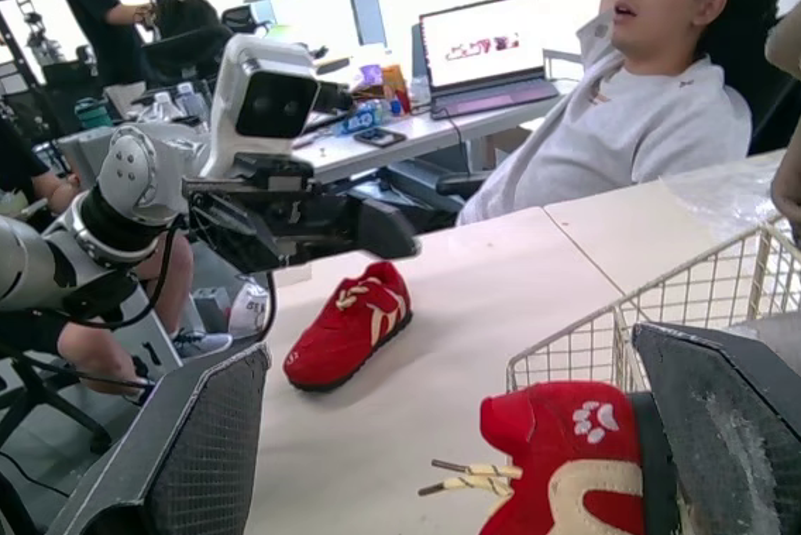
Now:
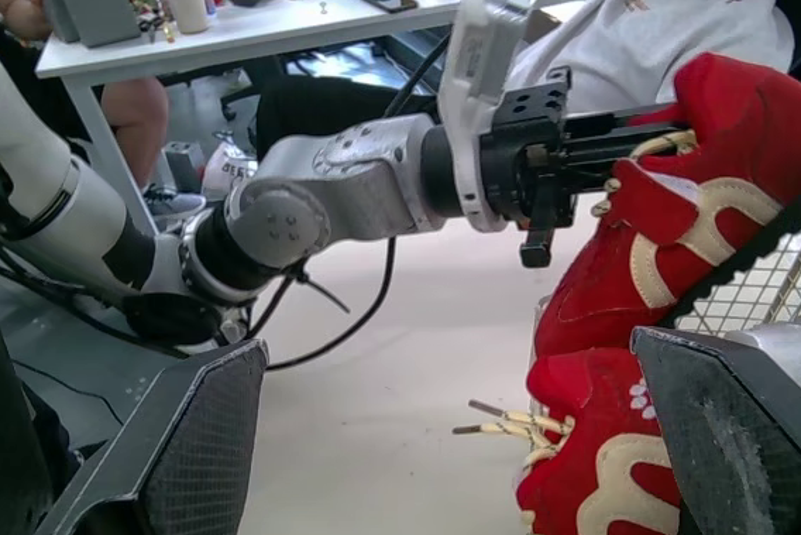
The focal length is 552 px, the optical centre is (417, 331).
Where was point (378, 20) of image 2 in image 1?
[372, 155]
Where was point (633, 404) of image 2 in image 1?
[577, 430]
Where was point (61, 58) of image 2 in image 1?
hidden
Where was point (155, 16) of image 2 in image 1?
hidden
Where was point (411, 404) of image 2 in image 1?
[407, 491]
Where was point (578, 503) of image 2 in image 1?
out of view
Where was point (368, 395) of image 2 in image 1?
[364, 487]
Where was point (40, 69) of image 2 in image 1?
hidden
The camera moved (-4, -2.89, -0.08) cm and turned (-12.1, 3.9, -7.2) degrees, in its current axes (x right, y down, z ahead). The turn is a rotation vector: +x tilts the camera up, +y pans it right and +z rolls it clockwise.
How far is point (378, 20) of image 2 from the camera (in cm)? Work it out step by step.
Same point in image 1: (372, 155)
Lens distortion: small
Corrected for the turn = (372, 155) rotated by (12.1, -3.9, 7.2) degrees = (360, 6)
Shift in x = 360 - 378 = -18 px
Pixels from centre = 360 - 417 = -57 px
Depth = (focal length · move right - pixels from centre · move ahead) / shift = (552 · (-4) - (-57) · (-0.08)) / (-18) = (-2208 - 4.56) / (-18) = -2212.56 / (-18) = 122.9 cm
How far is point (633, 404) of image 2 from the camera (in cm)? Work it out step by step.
Same point in image 1: (577, 430)
Lens distortion: small
Corrected for the turn = (577, 430) rotated by (12.1, -3.9, 7.2) degrees = (529, 328)
Shift in x = 529 - 633 = -104 px
Pixels from centre = 529 - 417 = 112 px
Depth = (focal length · move right - pixels from centre · move ahead) / shift = (552 · (-4) - 112 · (-0.08)) / (-104) = (-2208 - (-8.96)) / (-104) = -2199.04 / (-104) = 21.1 cm
